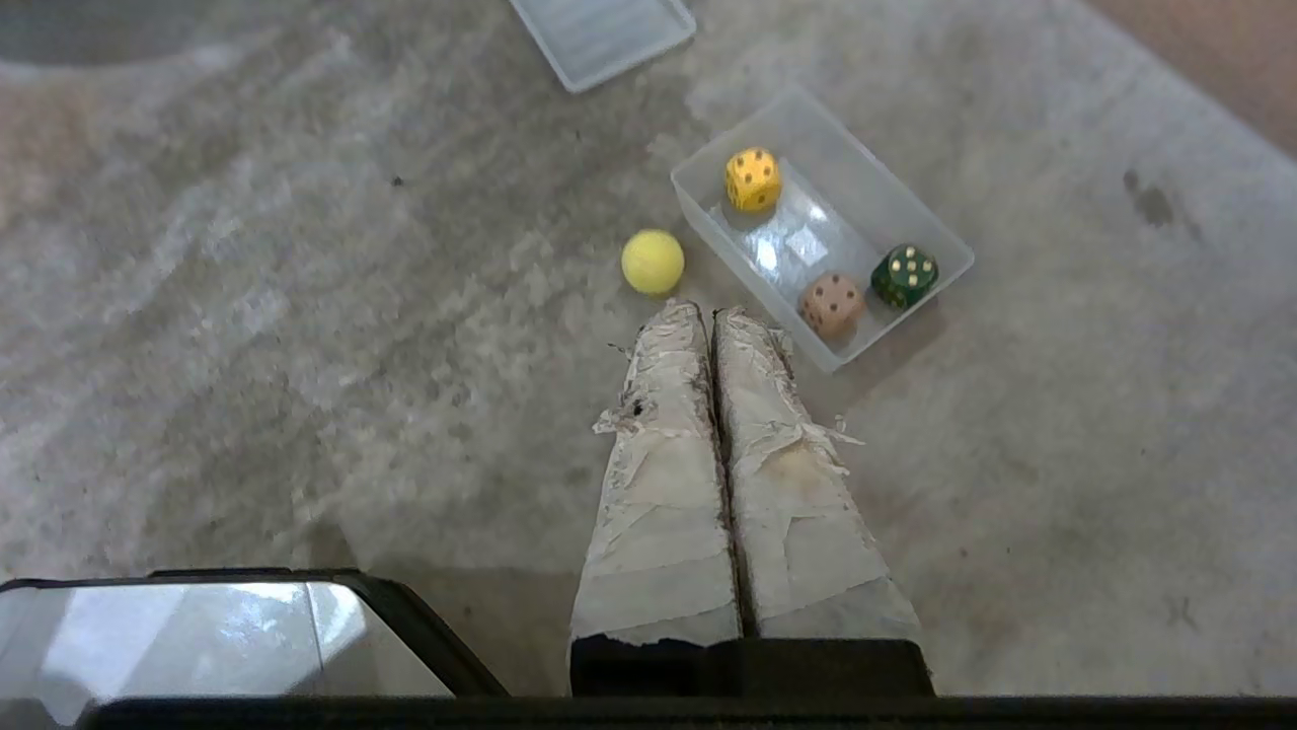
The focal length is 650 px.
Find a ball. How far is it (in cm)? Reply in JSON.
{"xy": [651, 254], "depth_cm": 67.1}
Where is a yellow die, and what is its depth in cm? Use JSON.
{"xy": [754, 186], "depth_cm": 69.1}
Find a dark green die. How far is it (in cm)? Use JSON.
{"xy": [903, 280], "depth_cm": 64.8}
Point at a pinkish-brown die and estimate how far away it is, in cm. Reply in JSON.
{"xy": [831, 307], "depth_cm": 64.5}
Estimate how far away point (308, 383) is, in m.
0.72
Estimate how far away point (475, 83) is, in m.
0.82
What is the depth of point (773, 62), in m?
0.80
